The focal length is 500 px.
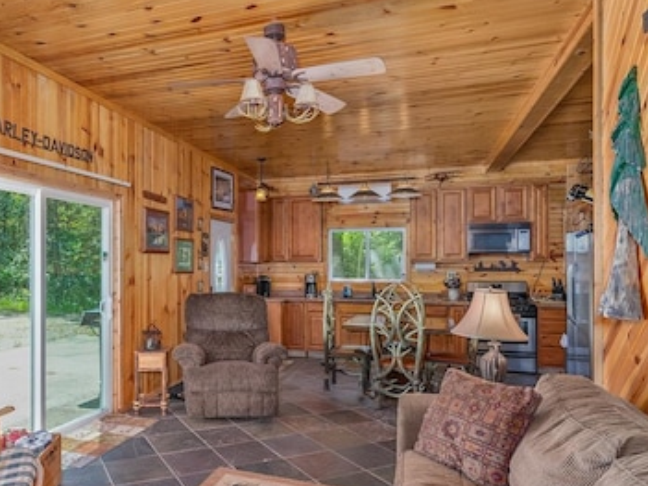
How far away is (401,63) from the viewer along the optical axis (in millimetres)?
3650

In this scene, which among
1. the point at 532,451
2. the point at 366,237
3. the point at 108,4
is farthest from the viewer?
the point at 366,237

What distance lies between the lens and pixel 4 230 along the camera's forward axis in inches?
115

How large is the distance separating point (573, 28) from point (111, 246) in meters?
3.45

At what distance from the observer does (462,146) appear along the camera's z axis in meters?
6.09

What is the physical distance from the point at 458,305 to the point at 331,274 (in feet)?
6.12

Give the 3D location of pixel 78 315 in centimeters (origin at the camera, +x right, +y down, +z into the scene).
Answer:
(-196, 57, 364)

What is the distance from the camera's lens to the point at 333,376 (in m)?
5.23

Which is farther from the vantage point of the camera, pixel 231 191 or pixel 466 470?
pixel 231 191

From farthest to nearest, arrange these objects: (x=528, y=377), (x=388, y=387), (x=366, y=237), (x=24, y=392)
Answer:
(x=366, y=237) > (x=528, y=377) > (x=388, y=387) > (x=24, y=392)

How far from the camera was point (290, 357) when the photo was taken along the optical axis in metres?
6.96

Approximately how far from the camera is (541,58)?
12.2 feet

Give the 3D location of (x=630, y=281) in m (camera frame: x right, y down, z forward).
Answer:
(1.21, 0.18, 2.32)

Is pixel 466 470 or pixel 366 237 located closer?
pixel 466 470

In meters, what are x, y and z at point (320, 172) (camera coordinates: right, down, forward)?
(-0.13, -0.99, 7.43)

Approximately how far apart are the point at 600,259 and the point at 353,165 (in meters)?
4.63

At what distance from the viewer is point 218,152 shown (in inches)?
234

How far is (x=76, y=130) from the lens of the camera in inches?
139

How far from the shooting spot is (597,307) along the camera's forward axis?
8.86 ft

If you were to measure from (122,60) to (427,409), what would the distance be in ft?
9.30

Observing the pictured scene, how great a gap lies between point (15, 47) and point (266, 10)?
1.59 m

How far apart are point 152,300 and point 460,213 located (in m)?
4.41

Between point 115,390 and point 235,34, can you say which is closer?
point 235,34
